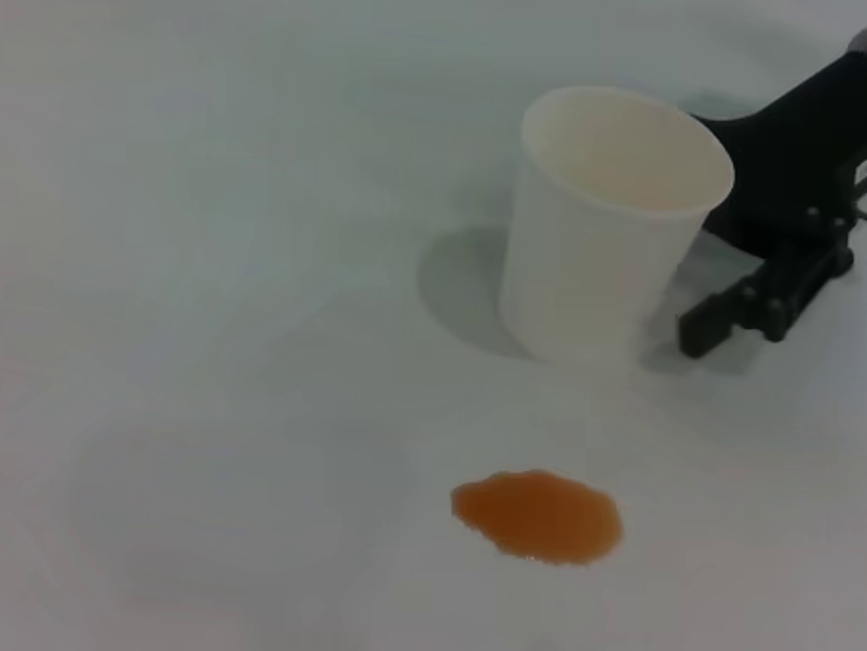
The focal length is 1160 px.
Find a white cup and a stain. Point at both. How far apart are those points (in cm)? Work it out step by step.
White cup: pixel (624, 175), depth ≈ 41.9 cm
Stain: pixel (538, 516), depth ≈ 36.7 cm
Offset across the image ≈ 11.7 cm
Depth offset = 41.9 - 36.7 = 5.2 cm
Distance = √(offset across the image² + depth offset²) = √(11.7² + 5.2²) = 12.8 cm
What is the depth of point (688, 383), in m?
0.423
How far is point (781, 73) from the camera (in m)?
0.606
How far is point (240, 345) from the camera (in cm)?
40.4
